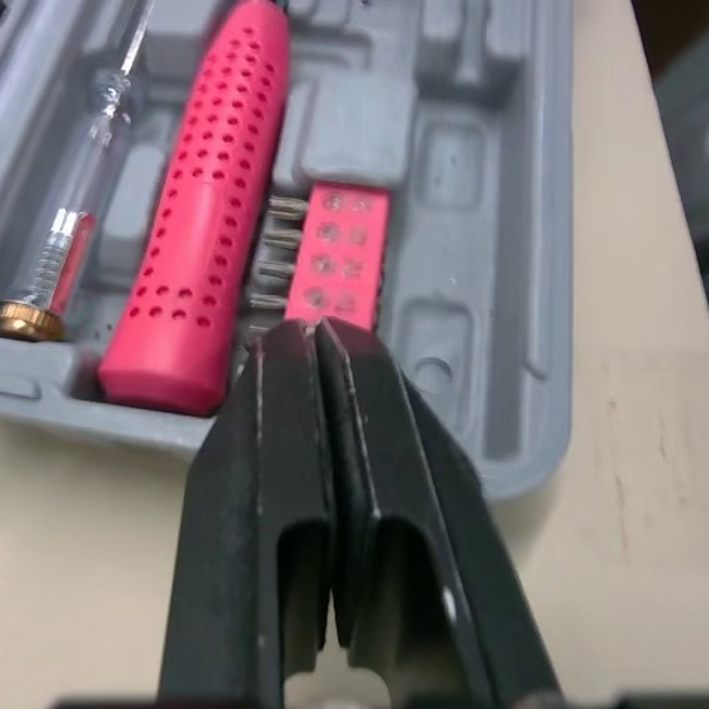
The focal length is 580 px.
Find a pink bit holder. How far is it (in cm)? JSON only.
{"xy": [332, 261], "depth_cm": 11.4}
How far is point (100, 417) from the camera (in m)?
0.100
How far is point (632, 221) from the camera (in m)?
0.136
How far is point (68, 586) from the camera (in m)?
0.111
